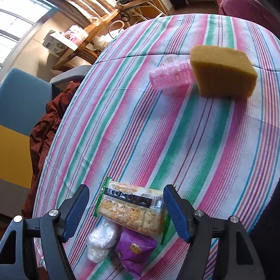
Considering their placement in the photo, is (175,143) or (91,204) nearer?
(175,143)

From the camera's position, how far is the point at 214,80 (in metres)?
0.124

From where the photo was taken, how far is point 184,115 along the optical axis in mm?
163

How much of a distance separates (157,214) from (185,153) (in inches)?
2.95

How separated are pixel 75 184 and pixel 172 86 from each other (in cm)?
24.6

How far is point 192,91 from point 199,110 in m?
0.033

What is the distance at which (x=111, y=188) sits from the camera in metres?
0.160

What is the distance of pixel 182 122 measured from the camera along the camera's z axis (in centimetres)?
16.2

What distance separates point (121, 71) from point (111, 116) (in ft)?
0.393

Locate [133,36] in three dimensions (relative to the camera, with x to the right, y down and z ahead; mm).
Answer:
(-8, -317, 311)

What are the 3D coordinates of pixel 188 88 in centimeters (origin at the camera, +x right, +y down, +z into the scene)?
(7.2, -7.5, 17.2)

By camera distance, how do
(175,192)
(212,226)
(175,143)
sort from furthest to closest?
(175,143)
(175,192)
(212,226)

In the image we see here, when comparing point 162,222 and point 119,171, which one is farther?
point 119,171

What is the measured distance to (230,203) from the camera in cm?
10.1

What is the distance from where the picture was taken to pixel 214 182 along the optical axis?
4.65 inches

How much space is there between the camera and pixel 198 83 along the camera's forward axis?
0.141 metres

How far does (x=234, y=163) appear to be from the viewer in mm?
112
